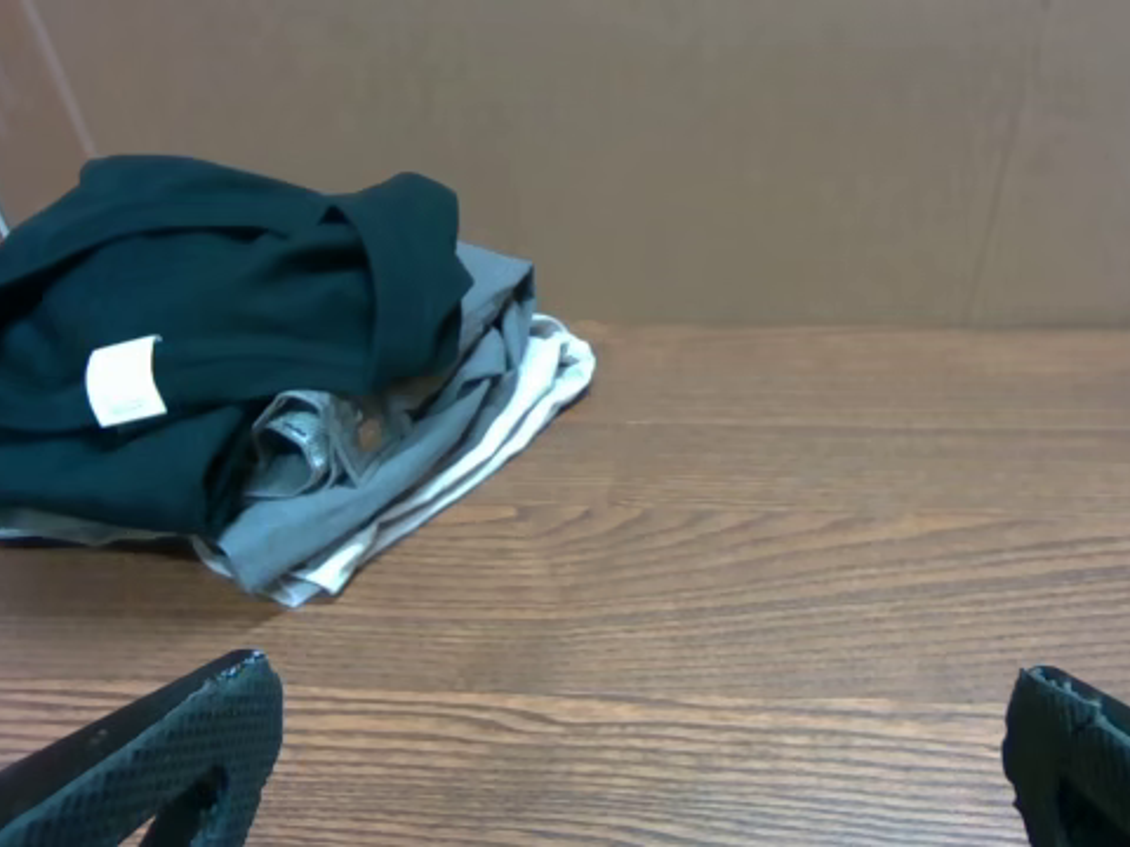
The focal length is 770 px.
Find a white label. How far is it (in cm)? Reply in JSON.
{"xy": [118, 368], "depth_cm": 30.2}
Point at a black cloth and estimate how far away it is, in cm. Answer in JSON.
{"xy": [293, 285], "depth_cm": 33.3}
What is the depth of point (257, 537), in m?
0.32
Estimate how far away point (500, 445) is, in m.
0.43
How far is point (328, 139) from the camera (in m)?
0.55
